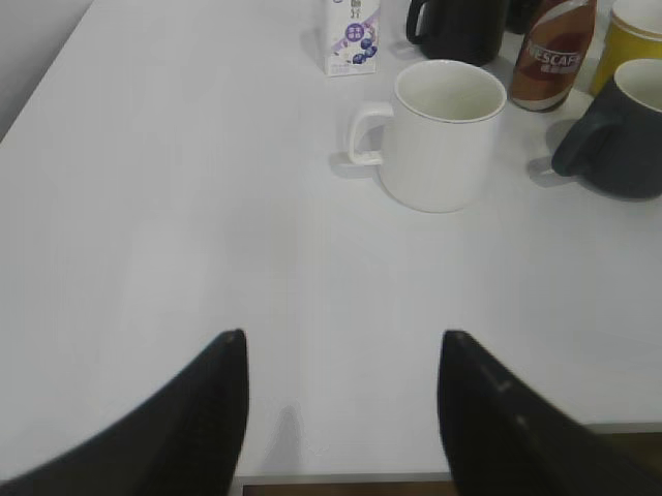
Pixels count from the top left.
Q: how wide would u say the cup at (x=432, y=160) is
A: 10.5 cm
